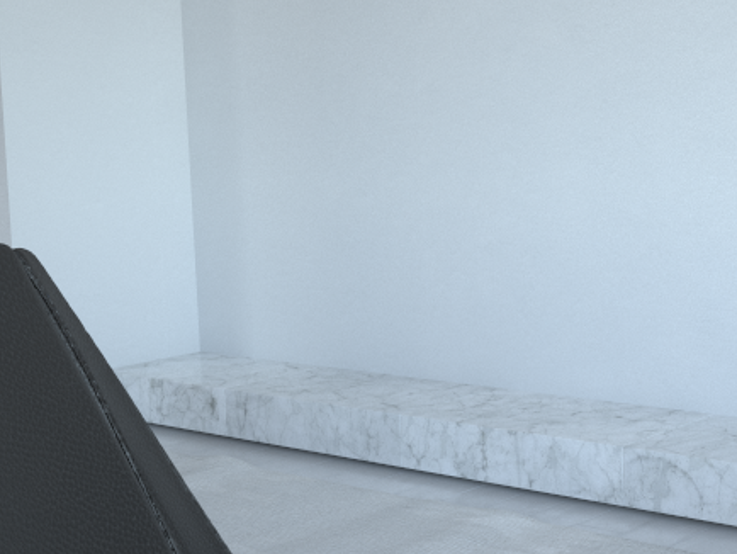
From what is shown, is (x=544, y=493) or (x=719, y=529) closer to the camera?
(x=719, y=529)

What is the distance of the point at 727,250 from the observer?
3.50 meters

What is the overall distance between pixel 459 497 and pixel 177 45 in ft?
6.35

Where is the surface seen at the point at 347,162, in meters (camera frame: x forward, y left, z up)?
(4.34, 0.06, 0.33)

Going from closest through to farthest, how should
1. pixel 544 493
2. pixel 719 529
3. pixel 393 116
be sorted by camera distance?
1. pixel 719 529
2. pixel 544 493
3. pixel 393 116

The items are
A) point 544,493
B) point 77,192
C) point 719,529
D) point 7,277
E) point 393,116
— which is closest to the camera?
point 7,277

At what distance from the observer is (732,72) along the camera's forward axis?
343cm

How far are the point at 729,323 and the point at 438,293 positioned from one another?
0.92m

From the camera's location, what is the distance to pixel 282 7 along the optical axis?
14.6 feet

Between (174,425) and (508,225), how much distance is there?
3.88ft

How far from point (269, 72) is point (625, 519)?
190 centimetres

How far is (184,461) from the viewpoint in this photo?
4047 millimetres

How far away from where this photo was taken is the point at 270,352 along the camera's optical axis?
4.67 meters

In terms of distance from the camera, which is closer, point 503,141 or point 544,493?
point 544,493

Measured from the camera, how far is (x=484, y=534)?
3.19 metres

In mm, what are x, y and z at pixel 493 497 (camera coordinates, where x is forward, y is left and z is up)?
(3529, -293, -514)

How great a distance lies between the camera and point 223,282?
4787 mm

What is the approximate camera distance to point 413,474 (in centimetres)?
378

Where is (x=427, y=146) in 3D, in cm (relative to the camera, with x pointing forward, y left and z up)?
(412, -16, 36)

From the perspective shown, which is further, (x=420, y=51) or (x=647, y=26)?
(x=420, y=51)

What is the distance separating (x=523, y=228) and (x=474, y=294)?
0.84 feet

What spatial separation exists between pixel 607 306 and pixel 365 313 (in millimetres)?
853

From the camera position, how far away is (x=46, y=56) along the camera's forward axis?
4439 mm
